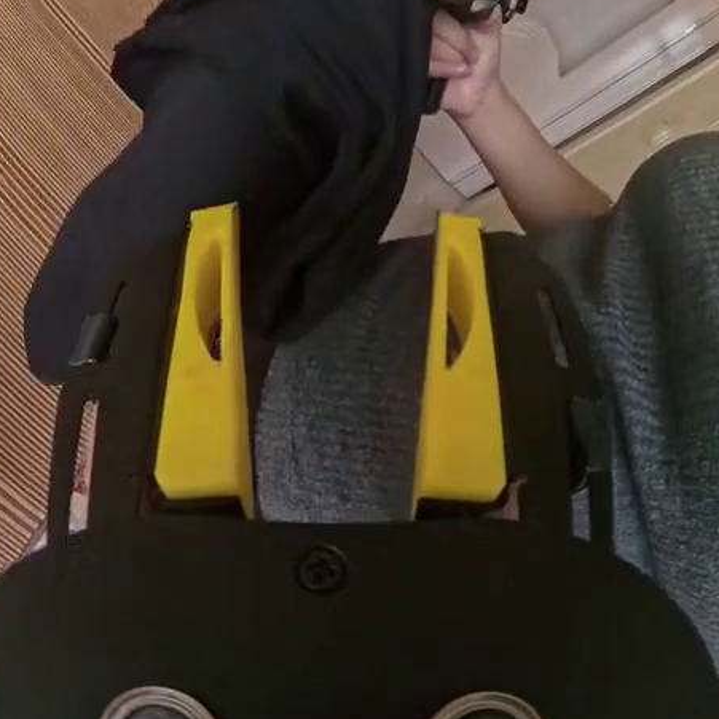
> Assess if the spot at [485, 391] is at a larger distance from the camera than the spot at [26, 423].
(A) No
(B) Yes
A
> Camera distance of the spot at [515, 495]?
(A) 3 cm
(B) 28 cm
(C) 7 cm
(D) 14 cm
C
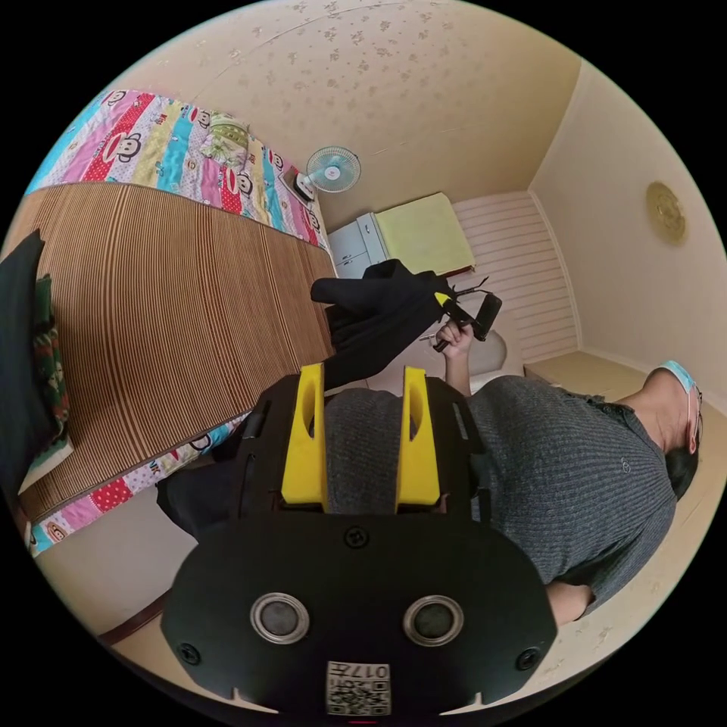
> Assess if the spot at [291, 223] is at a larger distance from the camera than the spot at [372, 251].
(A) No
(B) Yes
A
> Camera distance of the spot at [347, 241]?
(A) 471 cm
(B) 215 cm
B
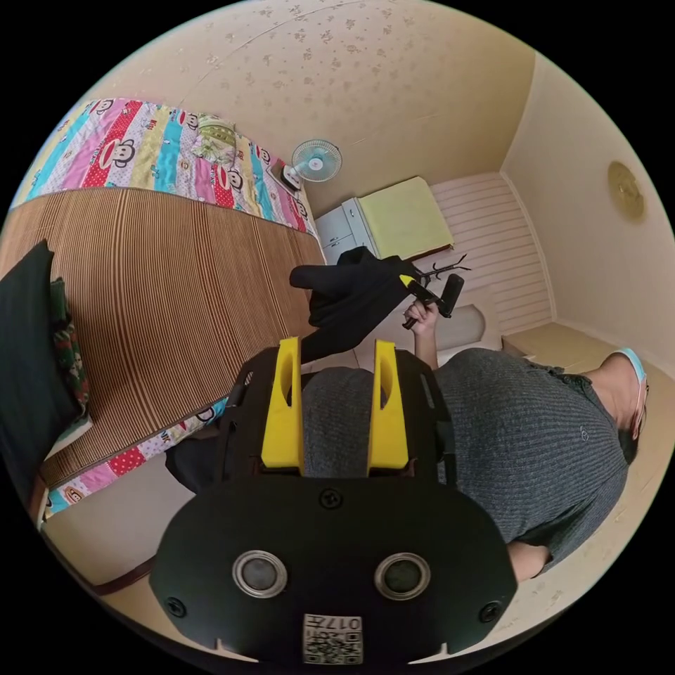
> Assess if the spot at [204, 207] is at a larger distance from the camera than the spot at [306, 169].
(A) No
(B) Yes
A
> Camera distance of the spot at [228, 313]?
(A) 90 cm
(B) 198 cm
(C) 133 cm
(D) 60 cm
D
